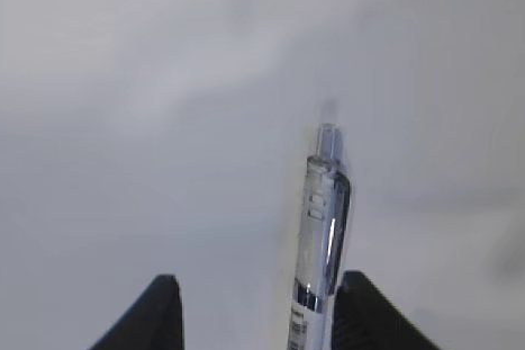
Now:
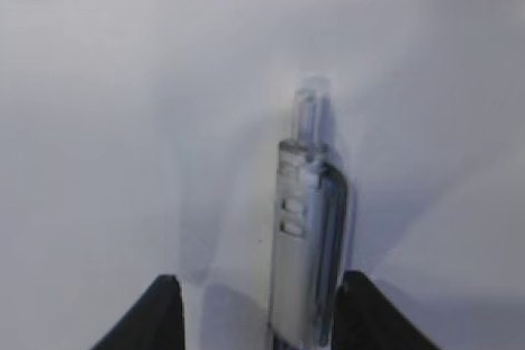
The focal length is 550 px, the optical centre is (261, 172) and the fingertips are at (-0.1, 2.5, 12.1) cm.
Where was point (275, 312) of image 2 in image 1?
[300, 269]
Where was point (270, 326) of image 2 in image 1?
[296, 280]
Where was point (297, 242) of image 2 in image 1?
[318, 223]
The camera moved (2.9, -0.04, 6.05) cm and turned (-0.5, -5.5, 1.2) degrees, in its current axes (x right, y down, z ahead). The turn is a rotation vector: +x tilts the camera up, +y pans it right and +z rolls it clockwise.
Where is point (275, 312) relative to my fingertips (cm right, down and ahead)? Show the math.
In image 1: (300, 269)
Lens distortion: small
Without the rotation = (300, 269) rotated by (0.5, 5.5, -1.2) degrees = (355, 264)
Parallax in x = 355 - 275 = 80 px
Pixels from centre = 355 - 261 = 94 px
Depth = (focal length * move right - pixels from centre * move ahead) / parallax = (550 * 2.9 - 94 * 6.05) / 80 = (1595 - 568.7) / 80 = 1026.3 / 80 = 12.8 cm
Right of the camera = (x - centre x) * depth / focal length = (275 - 261) * 12.8 / 550 = 0.3 cm
Down from the camera = (y - centre y) * depth / focal length = (312 - 172) * 12.8 / 550 = 3.3 cm
From the fingertips = (right, down, depth) - fingertips = (0.3, 3.3, 12.8) - (-0.1, 2.5, 12.1) = (0.4, 0.8, 0.7) cm
Between the fingers? yes
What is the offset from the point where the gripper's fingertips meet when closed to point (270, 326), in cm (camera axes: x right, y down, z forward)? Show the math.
In image 1: (296, 280)
Lens distortion: small
Without the rotation = (296, 280) rotated by (0.5, 5.5, -1.2) degrees = (352, 275)
Parallax in x = 352 - 270 = 82 px
Pixels from centre = 352 - 261 = 91 px
Depth = (focal length * move right - pixels from centre * move ahead) / parallax = (550 * 2.9 - 91 * 6.05) / 82 = (1595 - 550.55) / 82 = 1044.45 / 82 = 12.7 cm
Right of the camera = (x - centre x) * depth / focal length = (270 - 261) * 12.7 / 550 = 0.2 cm
Down from the camera = (y - centre y) * depth / focal length = (326 - 172) * 12.7 / 550 = 3.6 cm
From the fingertips = (right, down, depth) - fingertips = (0.2, 3.6, 12.7) - (-0.1, 2.5, 12.1) = (0.3, 1.1, 0.6) cm
Between the fingers? maybe
